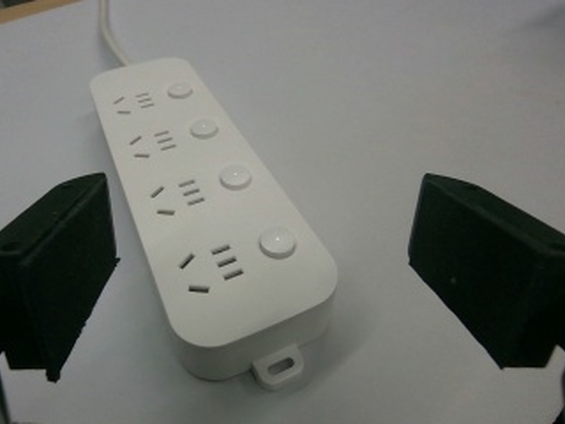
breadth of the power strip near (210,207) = 0.066 meters
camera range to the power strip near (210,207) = 0.171 meters
